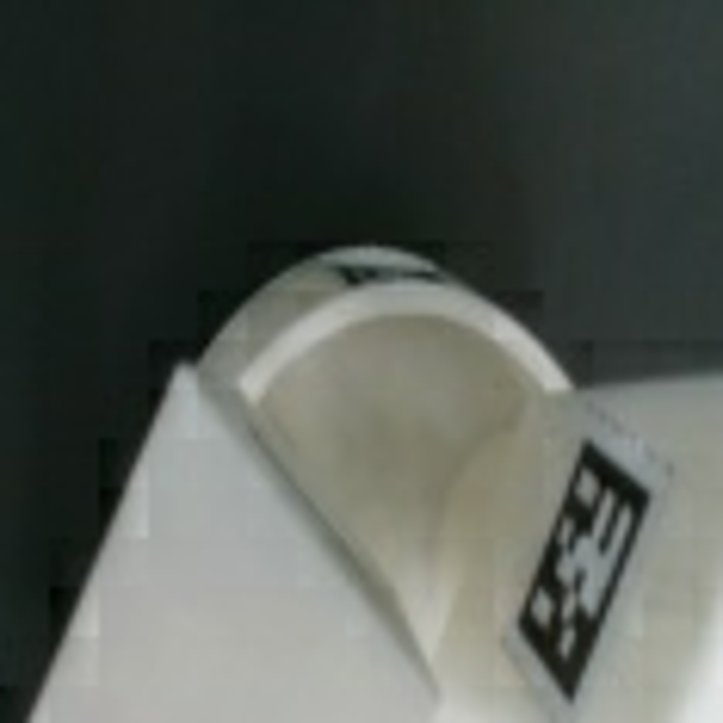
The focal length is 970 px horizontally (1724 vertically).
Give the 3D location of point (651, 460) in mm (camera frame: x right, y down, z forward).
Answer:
(41, 8, 139)

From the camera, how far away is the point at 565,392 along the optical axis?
0.557 feet

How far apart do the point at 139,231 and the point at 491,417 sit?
72 mm

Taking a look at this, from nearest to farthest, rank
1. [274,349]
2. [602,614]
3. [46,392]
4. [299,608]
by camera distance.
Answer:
[299,608] → [602,614] → [274,349] → [46,392]

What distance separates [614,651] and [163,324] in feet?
0.321

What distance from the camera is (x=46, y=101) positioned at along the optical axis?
0.602 ft

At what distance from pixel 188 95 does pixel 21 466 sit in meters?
0.053

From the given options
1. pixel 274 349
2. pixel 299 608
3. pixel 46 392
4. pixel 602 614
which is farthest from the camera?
pixel 46 392

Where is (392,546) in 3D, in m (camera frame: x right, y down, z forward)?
(0.006, 0.021, 0.198)

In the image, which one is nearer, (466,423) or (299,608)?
(299,608)

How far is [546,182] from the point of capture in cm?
20.7

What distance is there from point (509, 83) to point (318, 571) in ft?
0.387

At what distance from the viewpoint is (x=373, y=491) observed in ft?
0.642

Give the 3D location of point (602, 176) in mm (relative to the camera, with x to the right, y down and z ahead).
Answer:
(50, -22, 210)

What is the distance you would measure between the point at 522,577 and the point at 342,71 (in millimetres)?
70

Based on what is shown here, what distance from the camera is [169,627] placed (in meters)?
0.096

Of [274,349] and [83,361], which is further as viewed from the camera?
[83,361]

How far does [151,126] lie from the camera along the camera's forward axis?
0.188m

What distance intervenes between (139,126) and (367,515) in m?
0.062

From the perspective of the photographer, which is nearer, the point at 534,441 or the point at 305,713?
the point at 305,713

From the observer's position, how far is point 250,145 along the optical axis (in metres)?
0.193

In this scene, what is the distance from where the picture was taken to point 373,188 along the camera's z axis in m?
0.199

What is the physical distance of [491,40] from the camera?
0.201 meters
